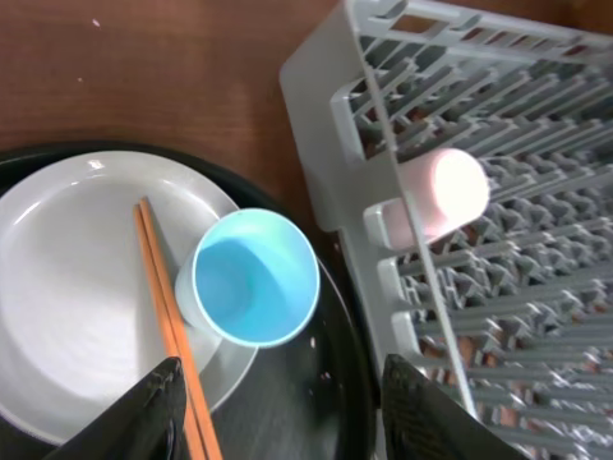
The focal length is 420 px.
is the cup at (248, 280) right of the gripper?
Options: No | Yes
No
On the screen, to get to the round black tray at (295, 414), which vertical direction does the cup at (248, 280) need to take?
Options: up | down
down
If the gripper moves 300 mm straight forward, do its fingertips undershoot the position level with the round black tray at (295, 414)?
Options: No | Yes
No
